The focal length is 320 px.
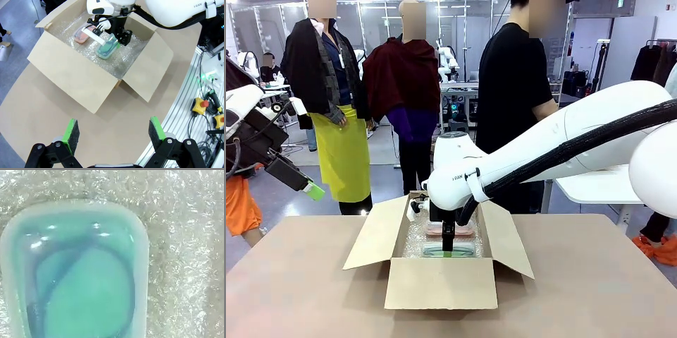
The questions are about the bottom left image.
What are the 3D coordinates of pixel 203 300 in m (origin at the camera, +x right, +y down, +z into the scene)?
(0.049, 0.025, 0.163)

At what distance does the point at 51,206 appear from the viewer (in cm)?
14.1

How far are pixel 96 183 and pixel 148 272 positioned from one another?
50mm

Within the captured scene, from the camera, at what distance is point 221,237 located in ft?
0.507

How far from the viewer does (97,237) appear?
0.436 feet

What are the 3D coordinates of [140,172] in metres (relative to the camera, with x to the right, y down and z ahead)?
(0.013, -0.038, 0.144)

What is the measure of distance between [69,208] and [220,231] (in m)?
0.076

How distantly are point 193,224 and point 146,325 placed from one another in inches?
2.27

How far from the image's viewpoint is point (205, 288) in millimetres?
161

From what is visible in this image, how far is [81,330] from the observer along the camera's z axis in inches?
5.58

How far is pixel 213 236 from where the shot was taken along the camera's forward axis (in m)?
0.154

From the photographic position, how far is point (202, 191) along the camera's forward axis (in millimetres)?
148

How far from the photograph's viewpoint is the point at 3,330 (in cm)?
15.9

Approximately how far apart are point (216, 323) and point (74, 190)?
10.4 centimetres

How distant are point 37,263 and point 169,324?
0.078 meters

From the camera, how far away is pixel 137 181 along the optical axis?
0.475 ft

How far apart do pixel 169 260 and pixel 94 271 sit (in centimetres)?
4.1

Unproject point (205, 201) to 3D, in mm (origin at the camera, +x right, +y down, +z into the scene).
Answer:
(46, -27, 149)
